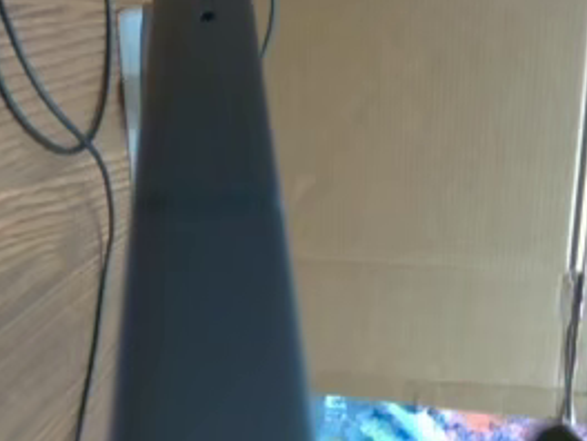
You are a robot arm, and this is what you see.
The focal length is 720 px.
I need to know which of point (x=423, y=241) and point (x=1, y=172) is farther from the camera. point (x=423, y=241)
Tell me how far into the scene point (x=365, y=306) sits, measured from the camera. (in millimeters) Leave out the unit. 1069
Let me know the depth of point (x=343, y=121). (in millimeters) Leave out the unit. 1023
How far off is point (x=1, y=172) from point (x=365, y=306), in millimeters? Leave out the unit. 695
camera to point (x=312, y=268) distance pls
(in millimeters) Leave out the unit. 1075
Estimate the true distance between point (x=568, y=121) and point (x=343, y=221). (in millimeters) Leave out the unit. 315
